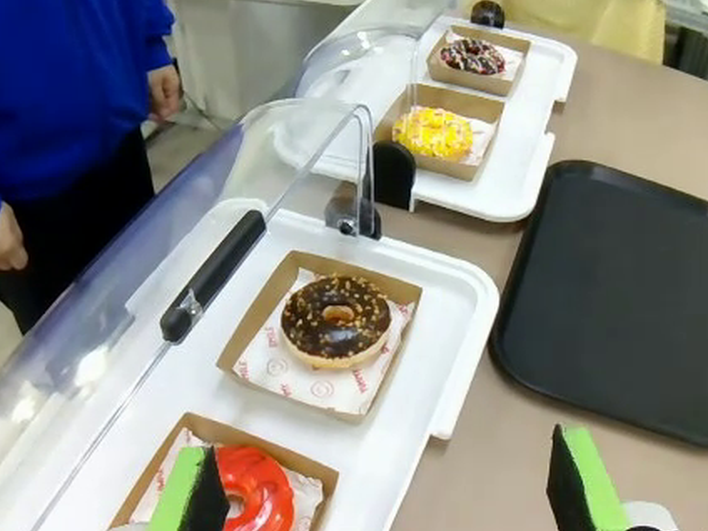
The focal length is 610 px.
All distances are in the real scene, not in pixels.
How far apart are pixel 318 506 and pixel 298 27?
3.916 ft

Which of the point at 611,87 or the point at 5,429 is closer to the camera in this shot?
the point at 5,429

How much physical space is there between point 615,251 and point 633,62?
0.510 meters

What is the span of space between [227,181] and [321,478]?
0.218 meters

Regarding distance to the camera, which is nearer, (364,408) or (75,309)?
(75,309)

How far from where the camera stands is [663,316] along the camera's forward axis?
0.551 m

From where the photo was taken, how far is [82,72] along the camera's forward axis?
2.263 feet

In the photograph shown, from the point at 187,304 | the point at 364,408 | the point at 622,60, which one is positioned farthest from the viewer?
the point at 622,60

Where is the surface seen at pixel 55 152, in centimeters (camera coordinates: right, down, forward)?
(-39.3, -15.0, 72.6)

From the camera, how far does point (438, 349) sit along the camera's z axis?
0.518 meters

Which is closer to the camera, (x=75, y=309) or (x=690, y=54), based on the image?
(x=75, y=309)

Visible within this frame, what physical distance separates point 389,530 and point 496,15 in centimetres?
79.2

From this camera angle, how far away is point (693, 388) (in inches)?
19.43

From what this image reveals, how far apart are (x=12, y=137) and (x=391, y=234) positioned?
48.3 cm

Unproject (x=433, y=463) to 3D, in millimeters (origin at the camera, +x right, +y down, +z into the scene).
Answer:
(62, 153, 450)

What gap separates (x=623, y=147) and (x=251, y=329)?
0.554 meters

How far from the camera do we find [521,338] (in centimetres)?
53.4

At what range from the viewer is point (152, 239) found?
350mm

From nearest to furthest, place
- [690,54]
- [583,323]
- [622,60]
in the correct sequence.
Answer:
[583,323]
[622,60]
[690,54]

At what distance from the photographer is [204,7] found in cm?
131.0

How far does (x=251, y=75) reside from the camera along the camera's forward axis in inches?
55.57

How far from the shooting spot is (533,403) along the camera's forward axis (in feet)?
1.596

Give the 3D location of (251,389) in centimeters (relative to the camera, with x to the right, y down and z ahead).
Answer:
(-8.5, 10.3, 49.1)
